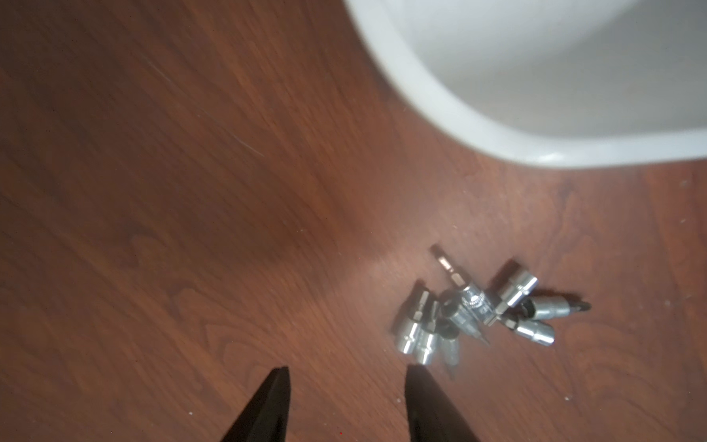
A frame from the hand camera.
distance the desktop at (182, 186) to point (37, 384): 0.17m
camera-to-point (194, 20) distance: 0.11m
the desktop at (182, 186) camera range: 0.13m
